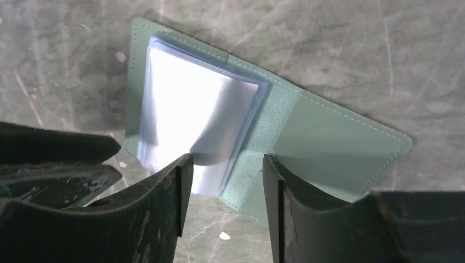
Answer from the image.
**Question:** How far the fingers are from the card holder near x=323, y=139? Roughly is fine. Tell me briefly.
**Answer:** About 6 centimetres.

